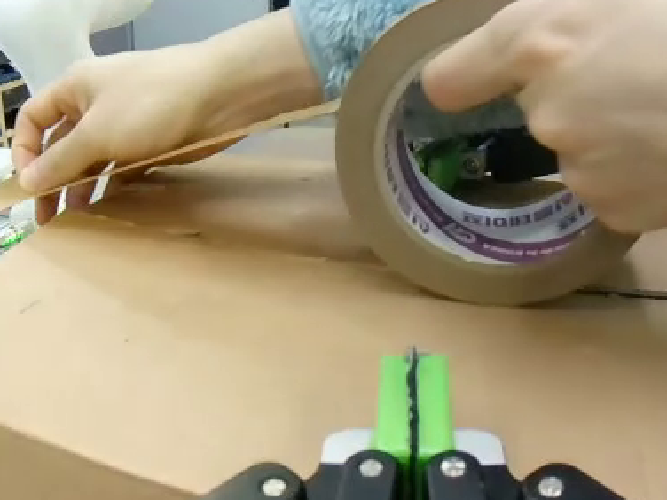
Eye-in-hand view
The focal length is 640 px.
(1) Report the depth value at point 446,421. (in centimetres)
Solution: I'd say 12.6 cm.
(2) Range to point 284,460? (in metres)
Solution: Its depth is about 0.155 m.
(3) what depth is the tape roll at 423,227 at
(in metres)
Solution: Looks like 0.226 m.
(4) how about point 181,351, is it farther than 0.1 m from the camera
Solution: Yep.
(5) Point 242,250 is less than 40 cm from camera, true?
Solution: Yep.
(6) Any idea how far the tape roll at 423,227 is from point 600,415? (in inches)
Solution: 3.7 in
